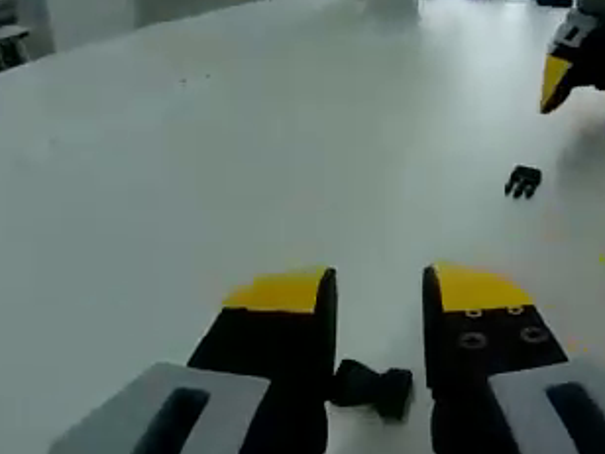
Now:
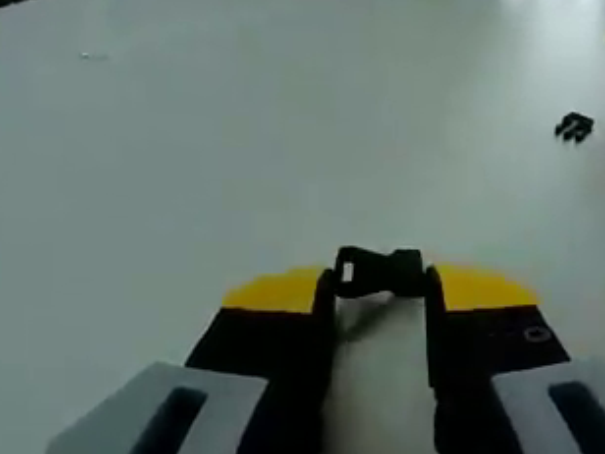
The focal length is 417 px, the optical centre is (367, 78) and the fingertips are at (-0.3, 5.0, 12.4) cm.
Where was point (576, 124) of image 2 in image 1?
[524, 179]
